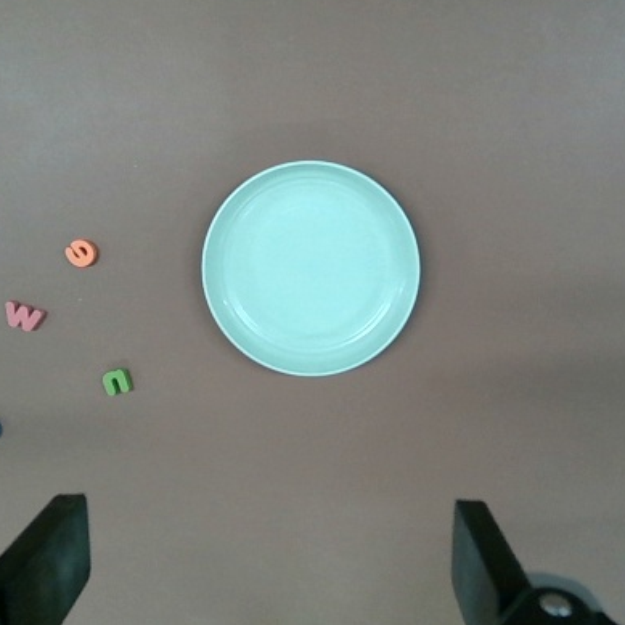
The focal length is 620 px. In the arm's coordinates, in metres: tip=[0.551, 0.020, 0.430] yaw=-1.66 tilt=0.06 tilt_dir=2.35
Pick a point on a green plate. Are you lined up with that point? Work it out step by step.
Green plate: pixel (309, 269)
Going straight down, the gripper lands at: (319, 276)
Offset right in the picture: about -0.010 m
Offset up in the picture: about 0.007 m
Picture right, in the arm's axes = (cos(yaw), sin(yaw)) = (cos(-1.66), sin(-1.66)) = (-0.089, -0.996)
Picture up, in the arm's axes = (-sin(yaw), cos(yaw)) = (0.996, -0.089)
Move = offset right * picture right + offset up * picture up = -0.010 * (-0.089, -0.996) + 0.007 * (0.996, -0.089) = (0.008, 0.009) m
Target = tip + move = (0.551, 0.020) + (0.008, 0.009) = (0.559, 0.029) m
Distance to move = sqrt(0.008^2 + 0.009^2) = 0.012 m
Lined up (within 0.02 m)? 0.012 < 0.02, so yes
